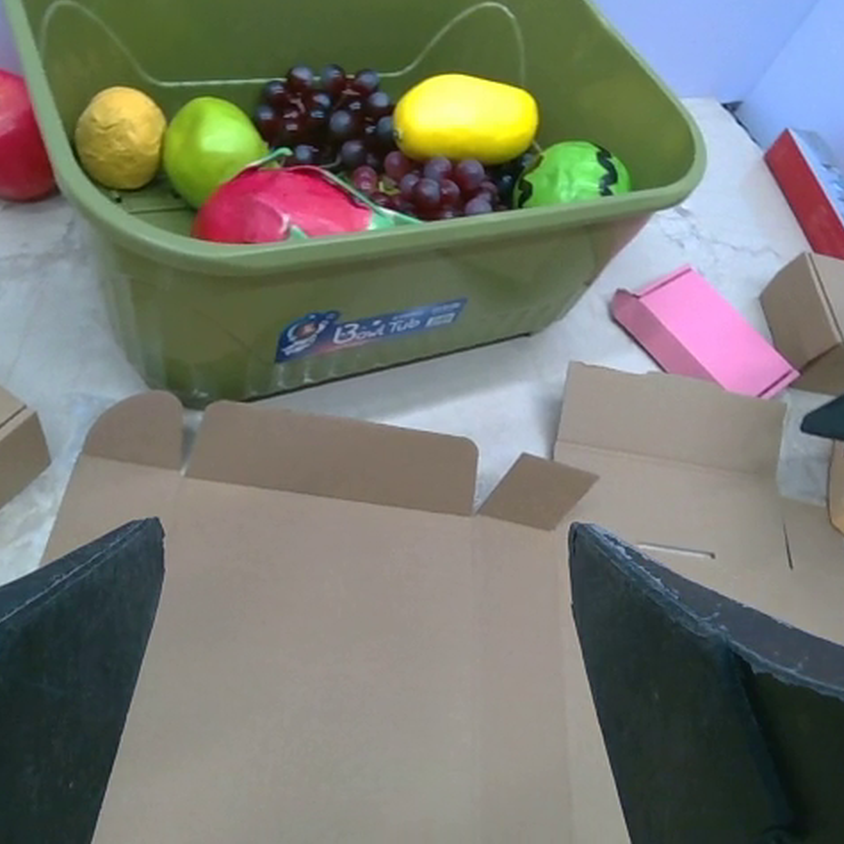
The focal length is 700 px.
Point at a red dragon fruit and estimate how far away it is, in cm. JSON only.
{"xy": [269, 203], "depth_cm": 38.6}
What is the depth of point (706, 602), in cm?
9.8
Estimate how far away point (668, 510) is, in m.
0.492
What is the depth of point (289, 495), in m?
0.424
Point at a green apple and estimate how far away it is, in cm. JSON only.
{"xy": [214, 141], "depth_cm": 43.6}
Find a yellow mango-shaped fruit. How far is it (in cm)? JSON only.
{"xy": [454, 114], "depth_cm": 47.2}
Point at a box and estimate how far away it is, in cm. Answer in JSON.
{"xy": [843, 319], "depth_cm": 55.7}
